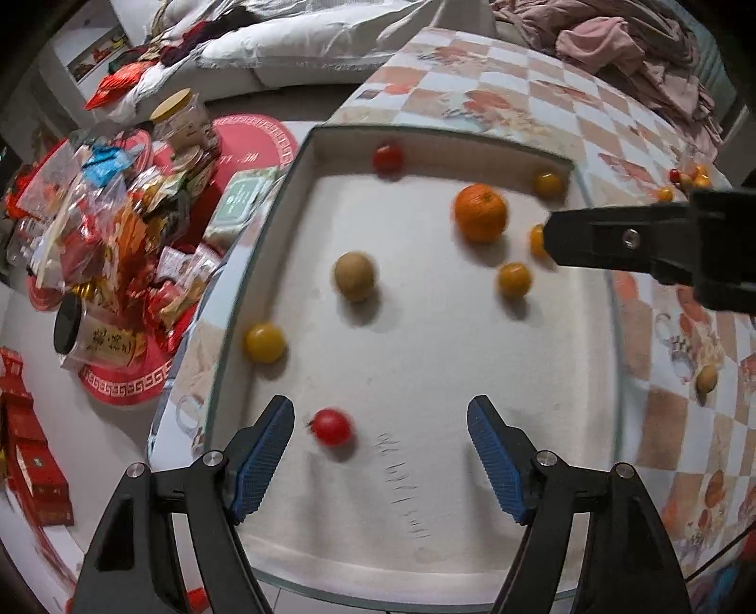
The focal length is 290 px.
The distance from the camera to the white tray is 11.6 centimeters.
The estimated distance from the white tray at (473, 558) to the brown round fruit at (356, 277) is 16.9 centimeters.
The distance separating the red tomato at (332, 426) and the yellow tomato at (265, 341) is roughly 5.7 centimeters.
